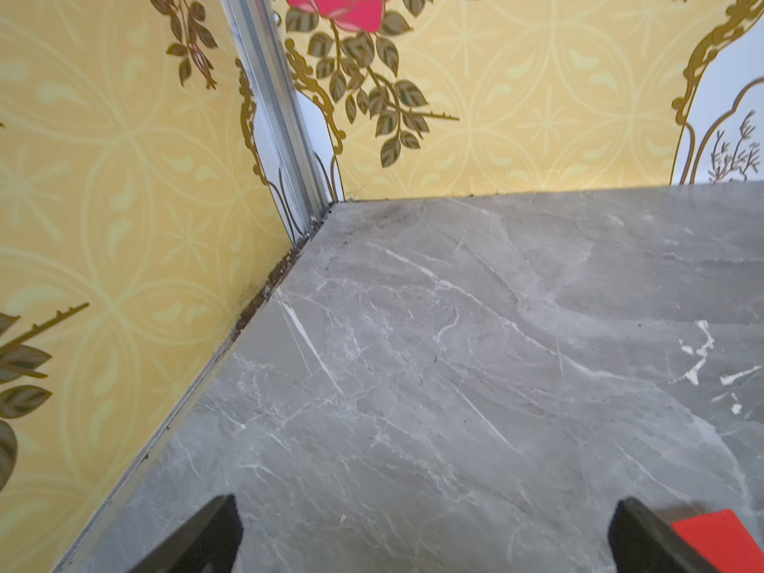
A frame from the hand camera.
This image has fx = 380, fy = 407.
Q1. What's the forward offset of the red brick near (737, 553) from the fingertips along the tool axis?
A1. 0.036 m

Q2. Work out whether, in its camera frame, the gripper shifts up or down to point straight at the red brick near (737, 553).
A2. down

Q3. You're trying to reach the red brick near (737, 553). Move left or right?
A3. right

